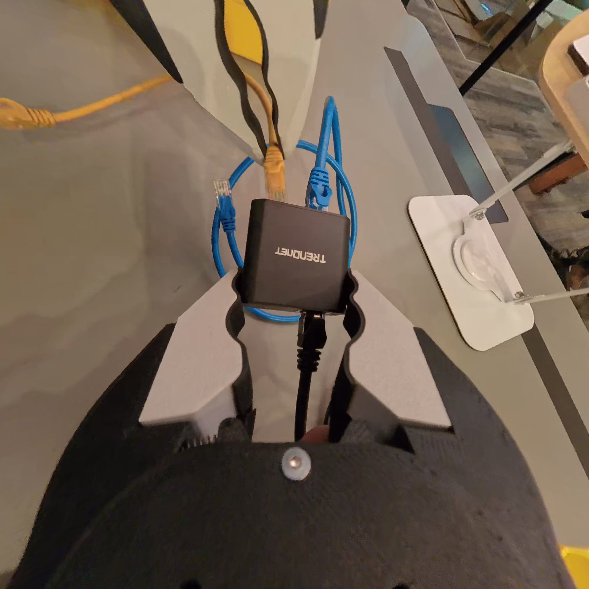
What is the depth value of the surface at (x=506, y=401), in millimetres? Approximately 305 millimetres.
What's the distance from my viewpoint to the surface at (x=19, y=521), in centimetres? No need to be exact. Around 14 centimetres.
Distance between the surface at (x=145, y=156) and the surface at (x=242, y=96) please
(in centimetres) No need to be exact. My estimate is 17 centimetres.
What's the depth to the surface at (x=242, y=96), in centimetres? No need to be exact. It's 12 centimetres away.
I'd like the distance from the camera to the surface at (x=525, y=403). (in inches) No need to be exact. About 12 inches from the camera.
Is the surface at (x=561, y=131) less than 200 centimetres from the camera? no
